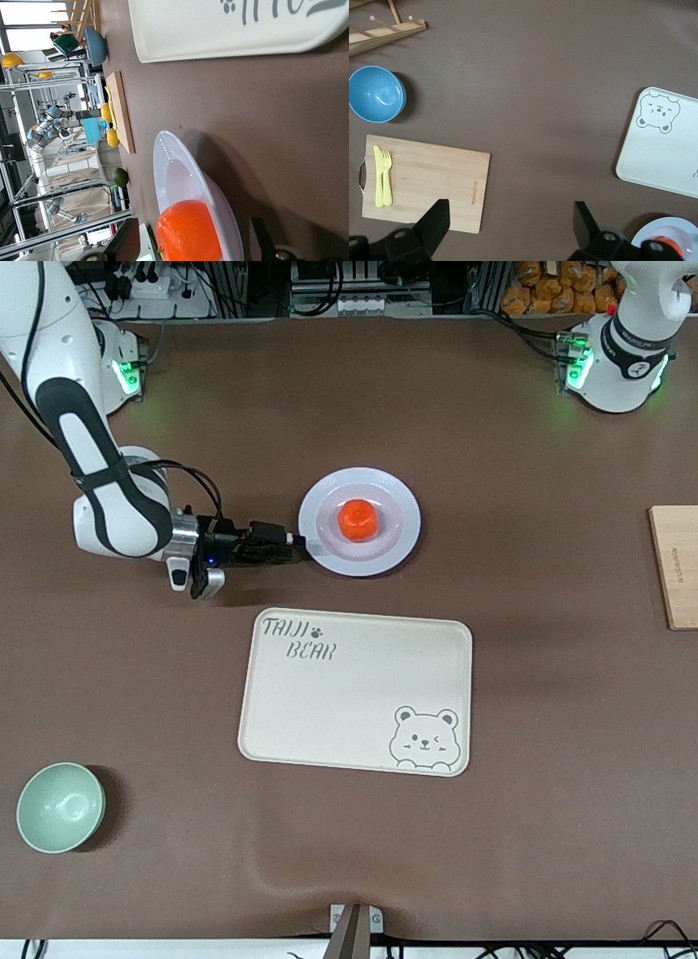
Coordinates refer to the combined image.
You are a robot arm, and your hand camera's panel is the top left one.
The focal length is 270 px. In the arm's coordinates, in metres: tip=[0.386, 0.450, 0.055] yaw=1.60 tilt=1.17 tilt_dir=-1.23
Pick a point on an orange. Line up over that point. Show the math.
Orange: at (189, 239)
Spot straight below the gripper: (216, 219)
Error right in the image ≈ -0.037 m
Error up in the image ≈ -0.049 m
Image right, in the arm's axes = (cos(yaw), sin(yaw)) = (cos(1.60), sin(1.60)) = (-0.029, 1.000)
Image up, in the arm's axes = (-sin(yaw), cos(yaw)) = (-1.000, -0.029)
Move = error right × image right + error up × image up = -0.037 × (-0.029, 1.000) + (-0.049) × (-1.000, -0.029) = (0.050, -0.036) m
New position = tip + move = (0.386, 0.450) + (0.050, -0.036) = (0.436, 0.414) m
Distance to move = √(0.050² + (-0.036)²) = 0.062 m
Lined up before the move (within 0.02 m)? 0.062 ≥ 0.02, so no
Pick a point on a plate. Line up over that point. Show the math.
Plate: at (196, 170)
Spot straight below the gripper: (216, 219)
Error right in the image ≈ -0.035 m
Error up in the image ≈ 0.017 m
Image right, in the arm's axes = (cos(yaw), sin(yaw)) = (cos(1.60), sin(1.60)) = (-0.029, 1.000)
Image up, in the arm's axes = (-sin(yaw), cos(yaw)) = (-1.000, -0.029)
Move = error right × image right + error up × image up = -0.035 × (-0.029, 1.000) + 0.017 × (-1.000, -0.029) = (-0.016, -0.035) m
New position = tip + move = (0.386, 0.450) + (-0.016, -0.035) = (0.370, 0.415) m
Distance to move = √((-0.016)² + (-0.035)²) = 0.038 m
Lined up before the move (within 0.02 m)? 0.038 ≥ 0.02, so no
